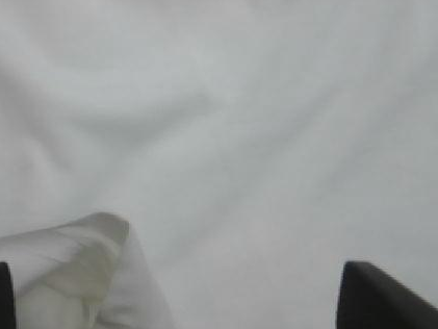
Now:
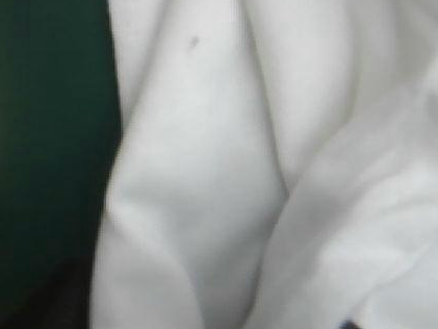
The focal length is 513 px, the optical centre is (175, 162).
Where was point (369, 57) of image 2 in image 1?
out of view
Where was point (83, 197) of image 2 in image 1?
out of view
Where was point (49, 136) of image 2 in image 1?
out of view
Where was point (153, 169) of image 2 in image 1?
out of view
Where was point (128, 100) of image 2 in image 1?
out of view
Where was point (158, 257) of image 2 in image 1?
out of view
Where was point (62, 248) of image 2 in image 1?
out of view
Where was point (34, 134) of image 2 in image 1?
out of view
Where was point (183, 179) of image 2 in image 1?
out of view
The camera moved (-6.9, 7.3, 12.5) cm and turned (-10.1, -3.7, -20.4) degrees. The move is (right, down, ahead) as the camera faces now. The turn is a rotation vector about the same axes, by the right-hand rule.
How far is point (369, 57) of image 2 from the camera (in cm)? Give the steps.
Same point in image 1: out of view, so can't triangulate
Depth by eye ≈ 11.2 cm
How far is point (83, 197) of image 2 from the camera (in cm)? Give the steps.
Same point in image 1: out of view, so can't triangulate
Depth by eye ≈ 11.3 cm
